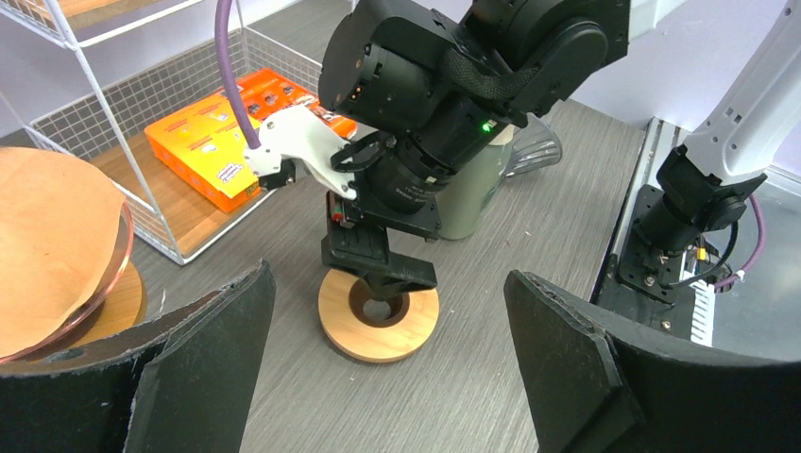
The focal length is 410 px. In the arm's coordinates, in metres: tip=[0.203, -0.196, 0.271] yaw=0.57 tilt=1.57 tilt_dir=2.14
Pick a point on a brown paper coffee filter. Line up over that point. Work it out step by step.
Brown paper coffee filter: pixel (62, 200)
Going straight down, the gripper lands at: (361, 442)
Error right in the image: about -0.172 m
Error up in the image: about 0.067 m
Image right, in the arm's axes = (cos(yaw), sin(yaw)) = (cos(0.57), sin(0.57)) = (0.842, 0.540)
Image up, in the arm's axes = (-sin(yaw), cos(yaw)) = (-0.540, 0.842)
Move = error right * image right + error up * image up = -0.172 * (0.842, 0.540) + 0.067 * (-0.540, 0.842) = (-0.181, -0.036) m
Target = tip + move = (0.203, -0.196) + (-0.181, -0.036) = (0.022, -0.232) m
Distance to move = sqrt((-0.181)^2 + (-0.036)^2) = 0.185 m
Lined up already (within 0.02 m)? 0.185 >= 0.02, so no
